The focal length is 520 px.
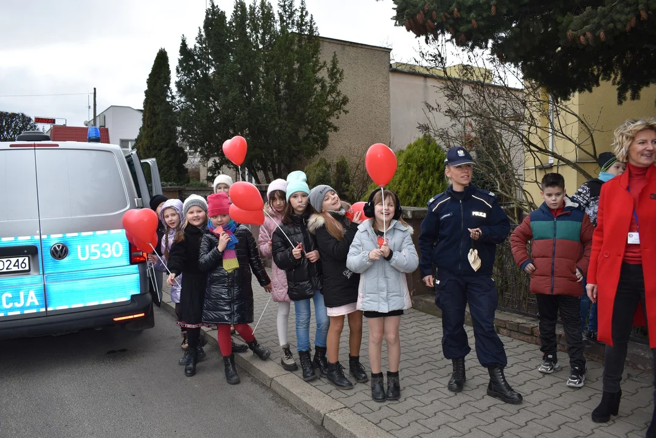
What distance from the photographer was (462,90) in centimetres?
671

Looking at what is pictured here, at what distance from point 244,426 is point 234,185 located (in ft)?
6.21

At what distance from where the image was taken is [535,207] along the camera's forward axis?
21.5ft

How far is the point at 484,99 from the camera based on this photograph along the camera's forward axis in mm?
6438

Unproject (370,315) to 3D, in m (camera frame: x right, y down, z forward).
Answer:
(0.32, 0.73, 3.95)

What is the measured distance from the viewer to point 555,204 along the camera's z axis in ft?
13.5

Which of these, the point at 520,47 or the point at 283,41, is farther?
the point at 283,41

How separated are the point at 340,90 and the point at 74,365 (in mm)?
14913

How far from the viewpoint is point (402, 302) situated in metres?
3.91

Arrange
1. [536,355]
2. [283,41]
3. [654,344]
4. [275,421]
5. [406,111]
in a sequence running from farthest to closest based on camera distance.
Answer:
[406,111] > [283,41] > [536,355] > [275,421] > [654,344]

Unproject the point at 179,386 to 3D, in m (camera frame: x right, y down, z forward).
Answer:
(-1.33, 1.50, 4.68)

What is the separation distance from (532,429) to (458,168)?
6.06ft

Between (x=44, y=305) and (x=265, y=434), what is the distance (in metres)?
2.62

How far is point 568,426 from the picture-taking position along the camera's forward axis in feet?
11.1

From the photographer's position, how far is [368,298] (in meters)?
3.89

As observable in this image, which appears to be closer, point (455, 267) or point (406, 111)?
point (455, 267)

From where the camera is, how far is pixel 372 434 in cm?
337

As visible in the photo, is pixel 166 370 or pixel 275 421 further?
pixel 166 370

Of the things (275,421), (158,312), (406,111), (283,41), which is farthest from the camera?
(406,111)

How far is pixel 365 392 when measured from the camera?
13.5ft

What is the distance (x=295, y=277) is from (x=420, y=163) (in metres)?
3.87

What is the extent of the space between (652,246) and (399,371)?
2240 mm

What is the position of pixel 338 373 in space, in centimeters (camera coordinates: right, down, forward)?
(8, 127, 429)
